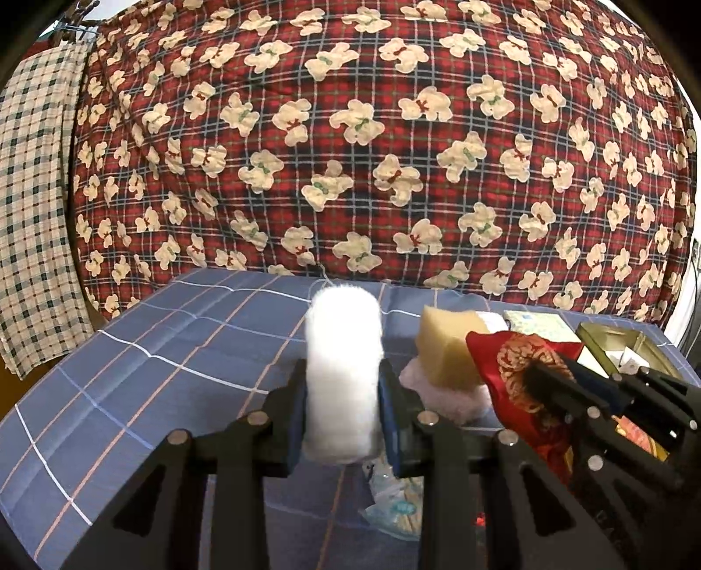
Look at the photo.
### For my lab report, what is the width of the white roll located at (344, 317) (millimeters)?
28 mm

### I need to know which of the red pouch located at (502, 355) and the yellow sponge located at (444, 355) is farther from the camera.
the yellow sponge

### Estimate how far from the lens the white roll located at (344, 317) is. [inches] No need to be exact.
5 in

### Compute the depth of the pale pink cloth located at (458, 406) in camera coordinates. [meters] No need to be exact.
0.18 m

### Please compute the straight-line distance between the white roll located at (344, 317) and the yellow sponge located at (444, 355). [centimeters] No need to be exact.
10 cm

